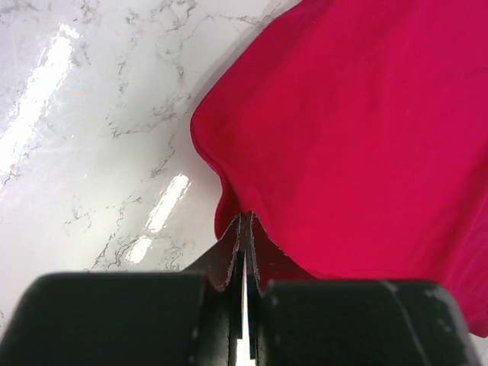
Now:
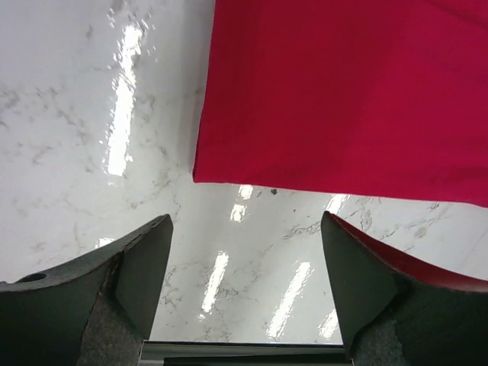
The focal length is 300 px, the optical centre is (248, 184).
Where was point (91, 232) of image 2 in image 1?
[39, 155]
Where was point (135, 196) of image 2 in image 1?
[123, 120]
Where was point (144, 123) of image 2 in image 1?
[171, 30]
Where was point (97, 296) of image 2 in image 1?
on the gripper
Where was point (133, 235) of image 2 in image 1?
on the gripper
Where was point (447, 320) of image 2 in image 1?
on the gripper
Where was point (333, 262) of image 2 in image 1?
on the gripper
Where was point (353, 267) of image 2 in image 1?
on the gripper
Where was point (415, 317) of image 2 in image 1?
on the gripper
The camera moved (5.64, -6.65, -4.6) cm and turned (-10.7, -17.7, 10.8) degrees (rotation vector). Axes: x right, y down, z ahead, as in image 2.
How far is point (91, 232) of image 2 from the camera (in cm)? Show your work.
In image 1: (39, 155)
Lens distortion: small
With the camera's turn undone = (39, 155) rotated by (10.7, 17.7, -10.8) degrees = (146, 133)
Parallax in y = 133 - 232 = -99 px
Pixels from centre = 133 - 184 = -51 px
Depth = (focal length * move down - pixels from centre * move ahead) / parallax = (300 * (-6.65) - (-51) * (-4.6)) / (-99) = (-1995 - 234.6) / (-99) = -2229.6 / (-99) = 22.5 cm
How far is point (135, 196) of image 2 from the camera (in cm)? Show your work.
In image 1: (123, 120)
Lens distortion: small
With the camera's turn undone = (123, 120) rotated by (10.7, 17.7, -10.8) degrees = (204, 82)
Parallax in y = 82 - 196 = -114 px
Pixels from centre = 82 - 184 = -102 px
Depth = (focal length * move down - pixels from centre * move ahead) / parallax = (300 * (-6.65) - (-102) * (-4.6)) / (-114) = (-1995 - 469.2) / (-114) = -2464.2 / (-114) = 21.6 cm
